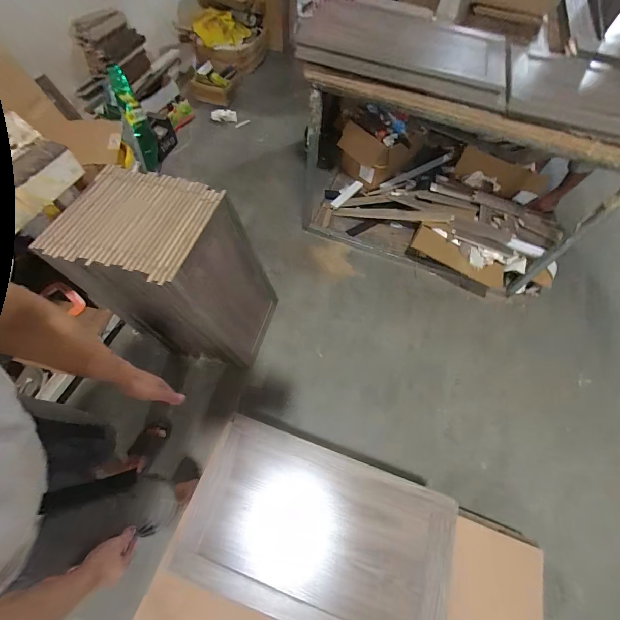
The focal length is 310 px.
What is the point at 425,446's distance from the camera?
1.340m

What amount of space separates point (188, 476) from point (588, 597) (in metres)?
1.552

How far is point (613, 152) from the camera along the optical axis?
94.7 centimetres

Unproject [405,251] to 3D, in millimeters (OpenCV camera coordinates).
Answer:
(564, -346, 1848)

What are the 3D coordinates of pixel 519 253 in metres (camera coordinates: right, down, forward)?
(1.052, -0.284, 1.575)

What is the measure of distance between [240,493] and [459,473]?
943 millimetres

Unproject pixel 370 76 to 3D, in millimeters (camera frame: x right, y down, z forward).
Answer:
(198, -765, 1030)

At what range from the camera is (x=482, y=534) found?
3.680 ft

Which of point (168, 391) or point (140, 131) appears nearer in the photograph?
point (168, 391)

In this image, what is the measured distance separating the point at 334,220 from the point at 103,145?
120.5cm

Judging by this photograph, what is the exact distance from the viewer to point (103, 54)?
152.6cm

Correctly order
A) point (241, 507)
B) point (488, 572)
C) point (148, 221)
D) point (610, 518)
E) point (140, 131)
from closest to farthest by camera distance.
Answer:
point (241, 507)
point (148, 221)
point (488, 572)
point (610, 518)
point (140, 131)

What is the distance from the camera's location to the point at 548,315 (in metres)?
1.620

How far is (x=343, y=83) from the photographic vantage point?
1.086 m

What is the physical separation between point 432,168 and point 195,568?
8.190ft

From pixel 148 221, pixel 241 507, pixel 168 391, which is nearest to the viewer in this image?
pixel 168 391

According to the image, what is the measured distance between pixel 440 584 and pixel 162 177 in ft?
4.596

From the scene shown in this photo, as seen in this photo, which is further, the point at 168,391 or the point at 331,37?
the point at 331,37

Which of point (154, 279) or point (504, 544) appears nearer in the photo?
point (154, 279)

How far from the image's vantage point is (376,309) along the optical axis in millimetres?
1668

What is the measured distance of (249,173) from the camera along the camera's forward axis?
206.9 centimetres

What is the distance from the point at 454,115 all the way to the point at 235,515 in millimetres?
1405

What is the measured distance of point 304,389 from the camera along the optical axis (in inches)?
58.04
